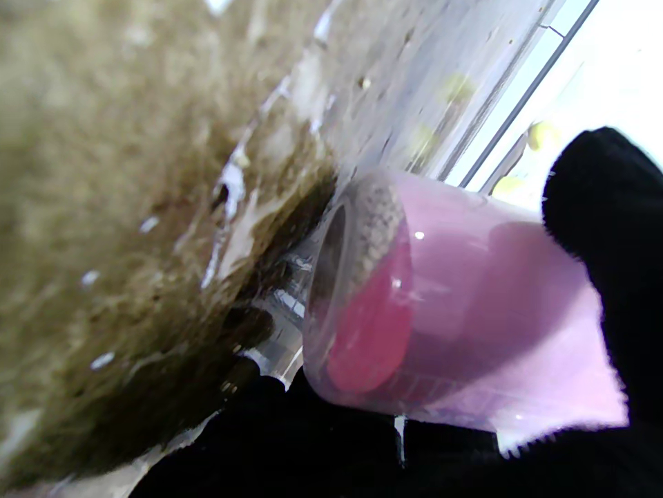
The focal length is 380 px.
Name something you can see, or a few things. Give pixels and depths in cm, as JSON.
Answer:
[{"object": "cup", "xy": [443, 304], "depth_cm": 7.9}]

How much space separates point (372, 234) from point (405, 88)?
51 millimetres

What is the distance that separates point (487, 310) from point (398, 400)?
3.1 cm

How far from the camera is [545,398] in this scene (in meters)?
0.086

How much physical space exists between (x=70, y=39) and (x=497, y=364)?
8.9cm

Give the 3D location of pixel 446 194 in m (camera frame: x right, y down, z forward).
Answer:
(0.028, -0.013, 0.088)

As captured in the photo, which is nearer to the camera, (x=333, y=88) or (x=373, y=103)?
(x=333, y=88)

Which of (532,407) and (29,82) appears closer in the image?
(29,82)

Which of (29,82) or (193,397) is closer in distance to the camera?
(29,82)

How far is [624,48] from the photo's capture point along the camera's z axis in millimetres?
423

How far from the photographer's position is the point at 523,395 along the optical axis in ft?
0.283

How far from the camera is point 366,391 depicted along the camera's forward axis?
3.48 inches

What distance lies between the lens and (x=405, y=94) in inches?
4.30

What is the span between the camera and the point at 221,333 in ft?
0.316

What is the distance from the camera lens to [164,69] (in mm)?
40

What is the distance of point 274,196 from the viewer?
0.253 ft

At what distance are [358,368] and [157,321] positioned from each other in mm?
43

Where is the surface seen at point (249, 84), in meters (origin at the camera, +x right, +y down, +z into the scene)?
(-0.011, -0.022, 0.052)
